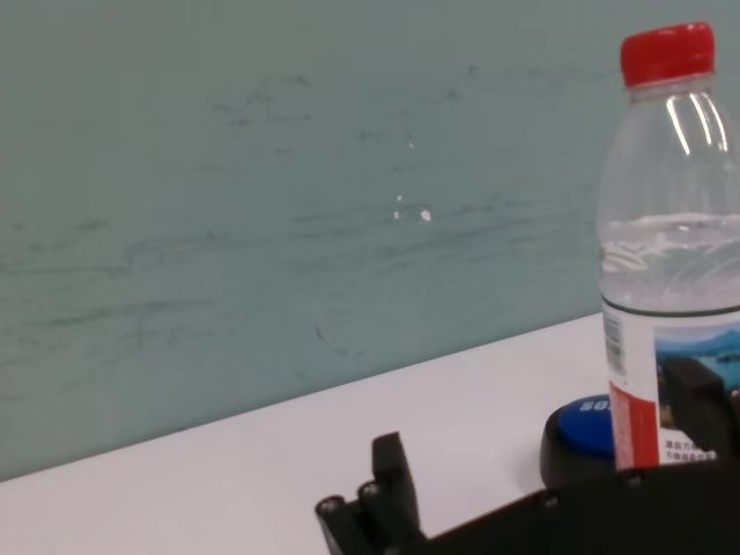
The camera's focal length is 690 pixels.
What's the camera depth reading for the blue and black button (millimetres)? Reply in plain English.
The image puts the blue and black button at a depth of 356 millimeters.
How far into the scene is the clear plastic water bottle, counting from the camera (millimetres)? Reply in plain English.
Seen from the camera, the clear plastic water bottle lies at a depth of 253 millimeters.
